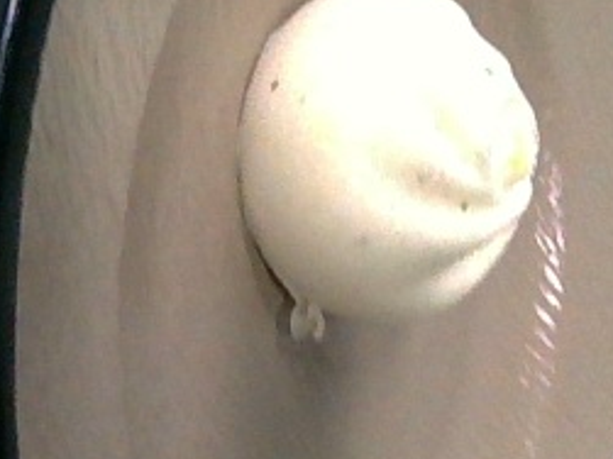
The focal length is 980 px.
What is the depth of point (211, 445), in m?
0.160
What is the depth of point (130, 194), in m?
0.118
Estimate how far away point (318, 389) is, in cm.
18.9
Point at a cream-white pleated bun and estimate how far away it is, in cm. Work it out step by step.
Position in the image: (387, 128)
Edges: (245, 208), (522, 91)
Span in the image = √((522 - 245)² + (208 - 91)²) = 301 px
True span ≈ 4.7 cm
Distance from the camera = focal length × true span / span in the image = 980 × 4.7 / 301 = 15.3 cm
